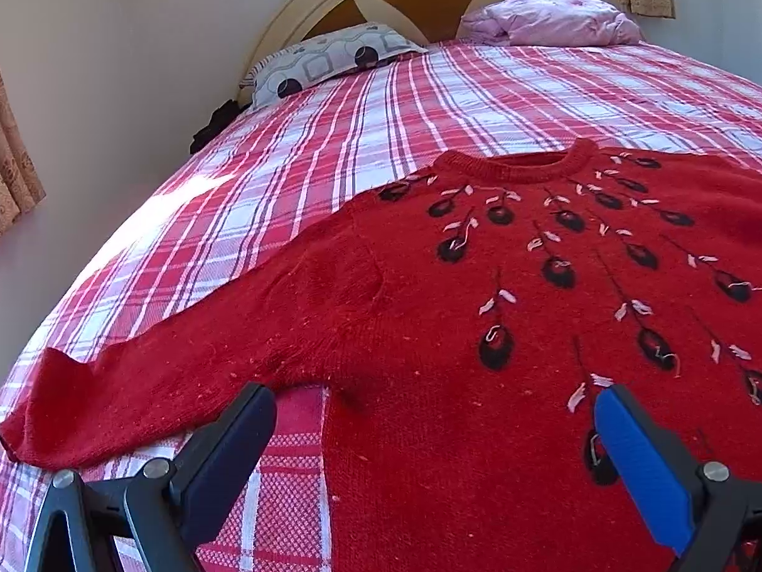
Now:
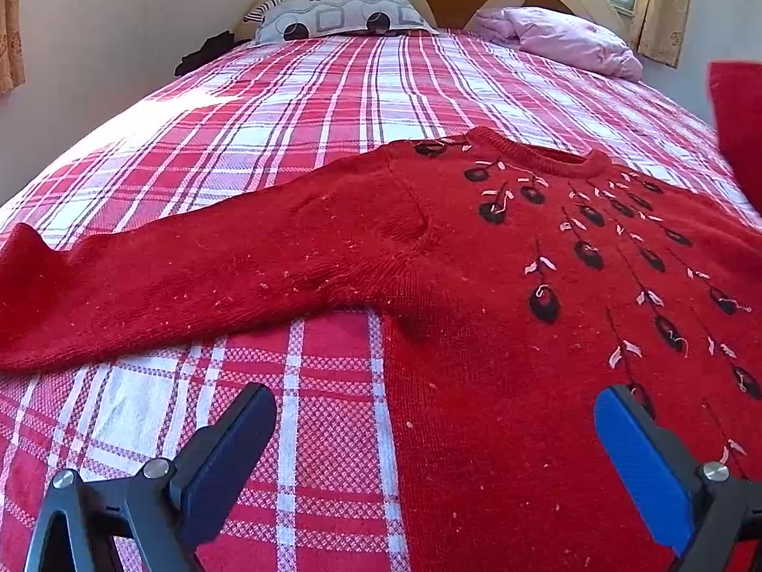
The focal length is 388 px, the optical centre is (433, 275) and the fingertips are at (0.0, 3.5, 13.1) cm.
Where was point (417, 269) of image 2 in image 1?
[359, 337]
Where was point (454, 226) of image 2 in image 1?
[408, 277]
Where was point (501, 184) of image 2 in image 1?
[467, 212]
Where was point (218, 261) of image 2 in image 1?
[202, 356]
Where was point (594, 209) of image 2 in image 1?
[573, 212]
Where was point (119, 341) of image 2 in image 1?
[132, 437]
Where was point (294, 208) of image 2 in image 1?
[266, 289]
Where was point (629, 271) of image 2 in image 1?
[609, 280]
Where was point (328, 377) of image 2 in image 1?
[285, 453]
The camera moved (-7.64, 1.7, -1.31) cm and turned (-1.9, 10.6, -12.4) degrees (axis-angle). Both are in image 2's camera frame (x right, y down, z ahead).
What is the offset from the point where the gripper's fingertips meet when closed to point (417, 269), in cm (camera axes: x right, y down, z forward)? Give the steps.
Same point in image 1: (359, 337)
Lens distortion: small
With the camera's turn undone = (359, 337) rotated by (1.9, -10.6, 12.4) degrees = (271, 301)
Parallax in x = 271 - 417 = -146 px
Pixels from centre = 271 - 433 = -162 px
Depth = (focal length * move right - pixels from centre * move ahead) / parallax = (388 * (-7.64) - (-162) * (-1.31)) / (-146) = (-2964.32 - 212.22) / (-146) = -3176.54 / (-146) = 21.8 cm
Right of the camera = (x - centre x) * depth / focal length = (417 - 433) * 21.8 / 388 = -0.9 cm
Down from the camera = (y - centre y) * depth / focal length = (269 - 275) * 21.8 / 388 = -0.3 cm
Offset = (right, down, depth) - fingertips = (-0.9, -0.3, 21.8) - (0.0, 3.5, 13.1) = (-0.9, -3.8, 8.7) cm
Is that point where the fingertips would close? no
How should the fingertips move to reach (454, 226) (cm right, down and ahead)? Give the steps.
Same point in image 1: (408, 277)
Lens distortion: small
With the camera's turn undone = (408, 277) rotated by (1.9, -10.6, 12.4) degrees = (336, 251)
Parallax in x = 336 - 454 = -118 px
Pixels from centre = 336 - 433 = -97 px
Depth = (focal length * move right - pixels from centre * move ahead) / parallax = (388 * (-7.64) - (-97) * (-1.31)) / (-118) = (-2964.32 - 127.07) / (-118) = -3091.39 / (-118) = 26.2 cm
Right of the camera = (x - centre x) * depth / focal length = (454 - 433) * 26.2 / 388 = 1.4 cm
Down from the camera = (y - centre y) * depth / focal length = (226 - 275) * 26.2 / 388 = -3.3 cm
Offset = (right, down, depth) - fingertips = (1.4, -3.3, 26.2) - (0.0, 3.5, 13.1) = (1.4, -6.8, 13.1) cm
Is that point where the fingertips would close? no
